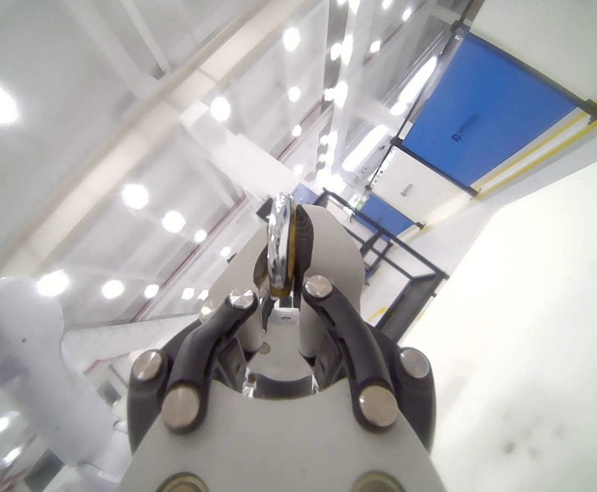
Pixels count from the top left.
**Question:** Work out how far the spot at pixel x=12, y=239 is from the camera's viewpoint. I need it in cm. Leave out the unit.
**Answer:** 235.4

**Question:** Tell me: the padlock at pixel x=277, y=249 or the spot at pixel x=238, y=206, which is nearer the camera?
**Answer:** padlock at pixel x=277, y=249

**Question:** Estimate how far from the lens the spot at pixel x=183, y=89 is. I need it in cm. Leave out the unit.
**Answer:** 267.6

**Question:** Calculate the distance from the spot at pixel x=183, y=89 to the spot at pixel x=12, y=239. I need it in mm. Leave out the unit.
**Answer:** 2320

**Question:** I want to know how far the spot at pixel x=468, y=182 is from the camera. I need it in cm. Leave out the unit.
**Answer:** 288.9

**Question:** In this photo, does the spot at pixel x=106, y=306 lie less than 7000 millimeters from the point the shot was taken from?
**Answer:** yes

